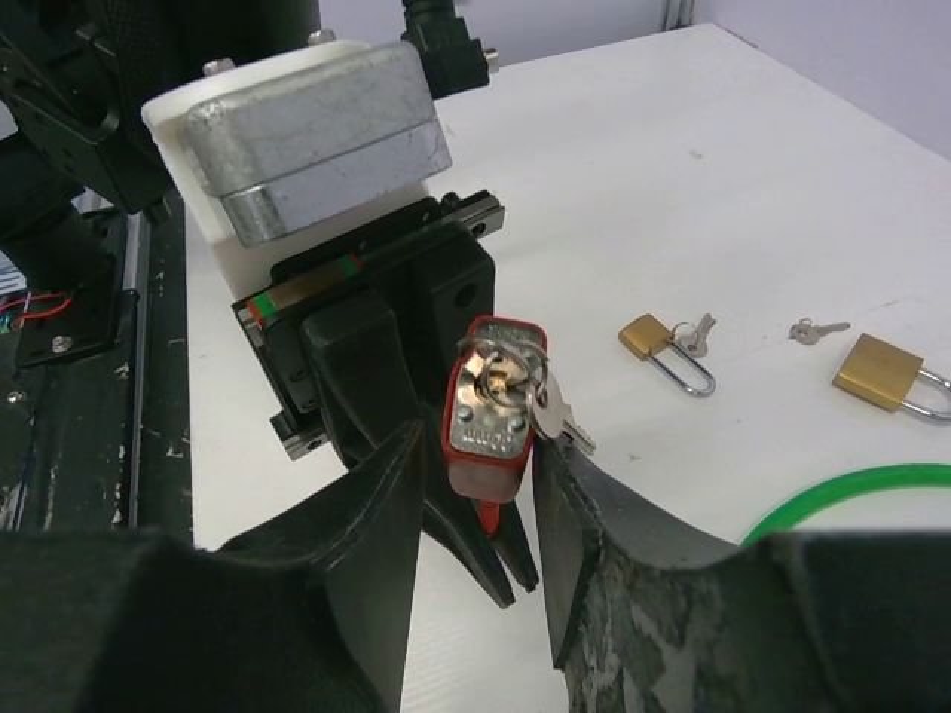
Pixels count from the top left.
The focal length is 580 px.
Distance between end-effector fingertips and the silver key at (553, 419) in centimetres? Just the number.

3

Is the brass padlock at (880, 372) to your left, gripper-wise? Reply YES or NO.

NO

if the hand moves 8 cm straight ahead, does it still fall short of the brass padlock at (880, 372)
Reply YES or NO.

YES

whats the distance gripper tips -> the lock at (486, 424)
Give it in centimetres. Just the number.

3

